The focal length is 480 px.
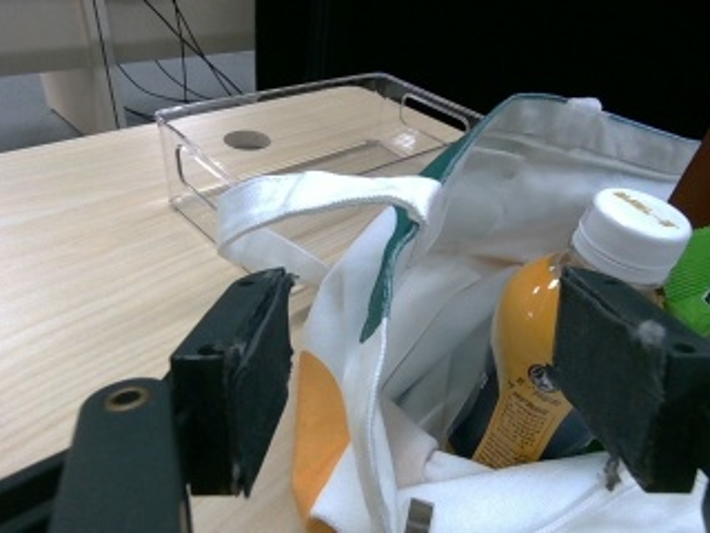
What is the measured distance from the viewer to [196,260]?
1.180 ft

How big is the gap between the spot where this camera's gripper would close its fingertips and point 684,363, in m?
0.057

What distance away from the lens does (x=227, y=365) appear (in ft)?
0.227

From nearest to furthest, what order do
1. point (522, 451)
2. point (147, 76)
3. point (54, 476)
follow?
point (54, 476)
point (522, 451)
point (147, 76)

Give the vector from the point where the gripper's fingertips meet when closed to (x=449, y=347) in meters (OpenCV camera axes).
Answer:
(0.044, 0.044, 0.192)

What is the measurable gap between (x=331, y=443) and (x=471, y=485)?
0.184 feet

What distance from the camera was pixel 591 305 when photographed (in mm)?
85

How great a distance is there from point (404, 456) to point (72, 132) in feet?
6.714

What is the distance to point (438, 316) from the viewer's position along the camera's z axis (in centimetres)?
32.1

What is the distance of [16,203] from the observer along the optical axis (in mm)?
392

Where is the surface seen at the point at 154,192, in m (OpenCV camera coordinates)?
(-0.172, -0.064, 0.426)

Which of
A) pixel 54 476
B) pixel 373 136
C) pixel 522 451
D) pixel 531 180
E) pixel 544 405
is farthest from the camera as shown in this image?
pixel 373 136

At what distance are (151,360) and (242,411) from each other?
23.7cm

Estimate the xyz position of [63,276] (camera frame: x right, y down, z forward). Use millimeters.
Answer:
(-194, 7, 333)

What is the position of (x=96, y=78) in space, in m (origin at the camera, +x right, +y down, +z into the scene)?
(-0.804, -0.586, 1.550)

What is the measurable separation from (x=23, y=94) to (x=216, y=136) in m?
2.029

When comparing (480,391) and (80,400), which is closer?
(480,391)

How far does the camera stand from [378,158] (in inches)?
21.05

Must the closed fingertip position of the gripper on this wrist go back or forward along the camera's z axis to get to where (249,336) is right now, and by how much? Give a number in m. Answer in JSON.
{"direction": "back", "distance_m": 0.035}

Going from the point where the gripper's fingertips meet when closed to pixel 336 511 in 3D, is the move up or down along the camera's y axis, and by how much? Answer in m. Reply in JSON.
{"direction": "down", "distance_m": 0.080}

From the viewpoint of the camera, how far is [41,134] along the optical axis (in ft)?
5.947

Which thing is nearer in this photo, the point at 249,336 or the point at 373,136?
the point at 249,336

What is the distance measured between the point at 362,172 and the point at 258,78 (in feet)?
3.946

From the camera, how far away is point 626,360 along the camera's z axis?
7.4 cm

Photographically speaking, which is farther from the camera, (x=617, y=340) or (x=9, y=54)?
(x=9, y=54)

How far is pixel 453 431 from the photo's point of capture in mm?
229

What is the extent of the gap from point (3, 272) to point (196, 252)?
120 mm
